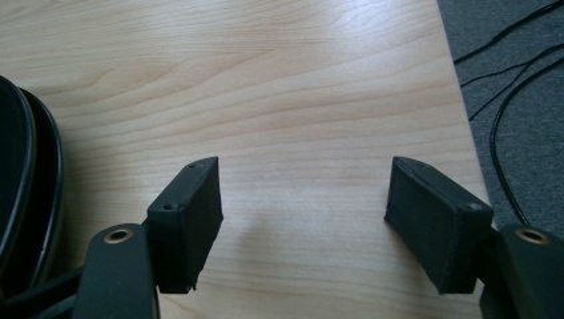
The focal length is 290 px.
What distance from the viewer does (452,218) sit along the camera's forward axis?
0.06 metres

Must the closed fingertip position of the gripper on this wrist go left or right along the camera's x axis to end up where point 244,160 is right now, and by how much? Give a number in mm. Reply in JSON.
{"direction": "left", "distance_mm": 26}

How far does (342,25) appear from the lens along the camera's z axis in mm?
161

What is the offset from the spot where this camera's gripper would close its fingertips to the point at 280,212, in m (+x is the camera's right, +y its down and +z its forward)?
(-0.009, 0.015, 0.006)

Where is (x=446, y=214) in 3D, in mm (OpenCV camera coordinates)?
(37, 13, 65)

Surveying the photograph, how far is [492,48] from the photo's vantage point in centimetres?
95.9

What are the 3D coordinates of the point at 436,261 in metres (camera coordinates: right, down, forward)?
(0.037, 0.024, 0.069)

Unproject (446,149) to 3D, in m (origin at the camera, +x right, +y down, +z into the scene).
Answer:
(0.066, -0.004, 0.115)

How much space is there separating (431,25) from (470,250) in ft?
0.41

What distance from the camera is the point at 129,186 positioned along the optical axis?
0.463 feet

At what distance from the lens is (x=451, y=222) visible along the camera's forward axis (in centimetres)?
6.3

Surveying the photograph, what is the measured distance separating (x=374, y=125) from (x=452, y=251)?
0.07m

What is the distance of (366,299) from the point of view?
0.317 ft

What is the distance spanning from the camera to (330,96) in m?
0.14

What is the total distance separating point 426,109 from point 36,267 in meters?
0.16

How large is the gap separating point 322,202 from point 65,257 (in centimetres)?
11.8

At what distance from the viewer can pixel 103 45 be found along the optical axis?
0.675 ft

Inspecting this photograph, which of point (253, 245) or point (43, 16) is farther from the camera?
point (43, 16)

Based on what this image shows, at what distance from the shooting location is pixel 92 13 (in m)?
0.23

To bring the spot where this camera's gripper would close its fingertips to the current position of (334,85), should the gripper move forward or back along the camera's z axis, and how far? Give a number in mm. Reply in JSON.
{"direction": "forward", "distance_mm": 30}

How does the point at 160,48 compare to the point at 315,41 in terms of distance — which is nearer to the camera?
the point at 315,41

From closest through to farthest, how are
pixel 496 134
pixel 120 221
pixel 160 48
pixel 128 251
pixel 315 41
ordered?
pixel 128 251, pixel 120 221, pixel 315 41, pixel 160 48, pixel 496 134

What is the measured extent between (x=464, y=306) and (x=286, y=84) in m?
0.12

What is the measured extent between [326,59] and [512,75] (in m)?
1.05

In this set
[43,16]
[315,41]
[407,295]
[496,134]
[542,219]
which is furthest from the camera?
[496,134]

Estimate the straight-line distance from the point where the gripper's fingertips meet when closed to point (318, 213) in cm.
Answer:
1.6

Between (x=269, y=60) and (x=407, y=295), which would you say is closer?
(x=407, y=295)
